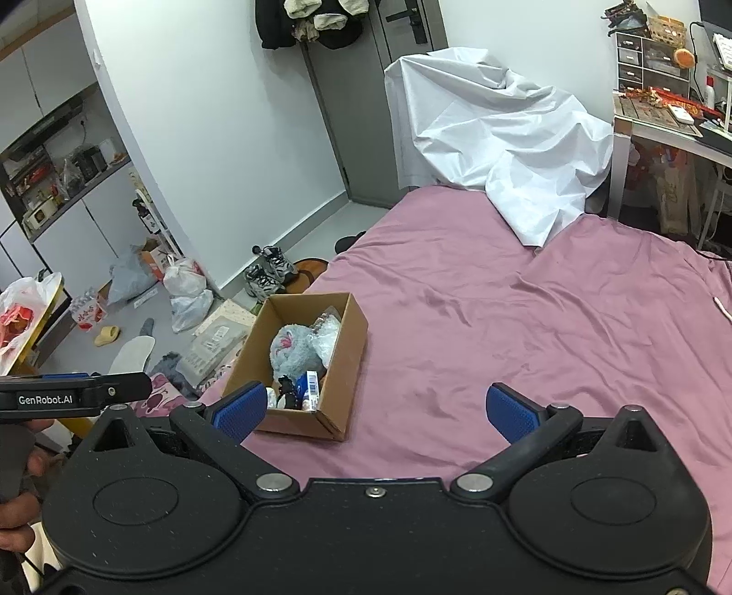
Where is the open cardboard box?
The open cardboard box is on the pink sheet, near its left edge.
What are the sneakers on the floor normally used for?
Wearing on the feet
Distance from camera to pixel (202, 131): does it exceed 20 inches?
Yep.
Need depth of the point seen at (293, 350) from the camera. In inches, please. Roughly is fine. Say it as you would aloud.
Nineteen inches.
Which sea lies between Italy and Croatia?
The Adriatic Sea
Camera distance of pixel (668, 264) in inches? Roughly is fine. Say it as you would aloud.
Eighteen inches.
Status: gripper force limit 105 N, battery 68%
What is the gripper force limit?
105 N
Roughly how far is the point seen at (293, 350) from pixel (278, 355) in the actual scene in inches? Roughly is fine. Say it as you would aloud.
One inch.
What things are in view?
A bed with a pink sheet, an open cardboard box, shoes, plastic bags, a white covering, a door, a cluttered desk and a gripper are in view.
